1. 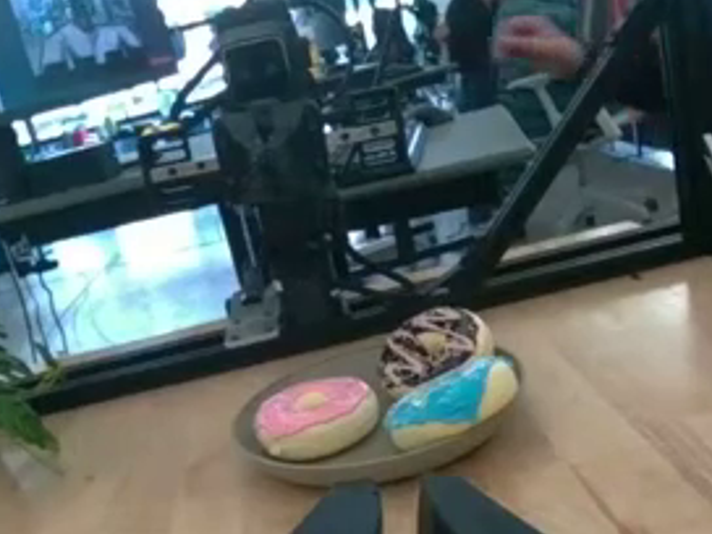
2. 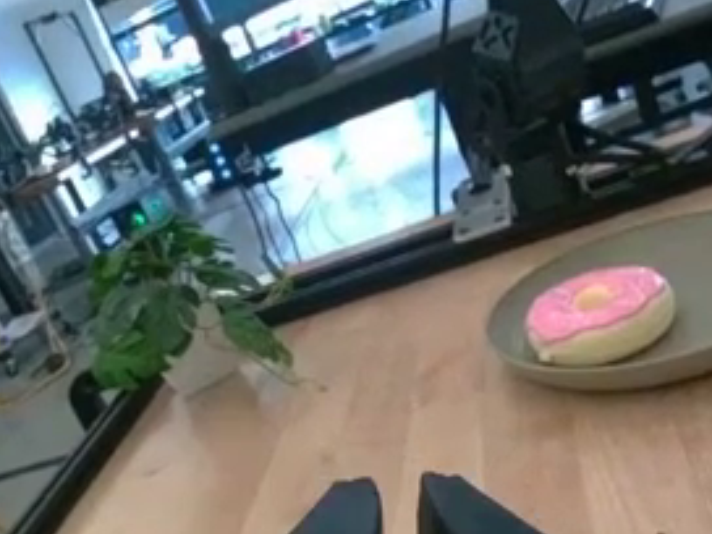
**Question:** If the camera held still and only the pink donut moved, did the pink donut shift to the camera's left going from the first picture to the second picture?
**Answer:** no

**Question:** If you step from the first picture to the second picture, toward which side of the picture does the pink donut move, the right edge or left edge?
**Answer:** right edge

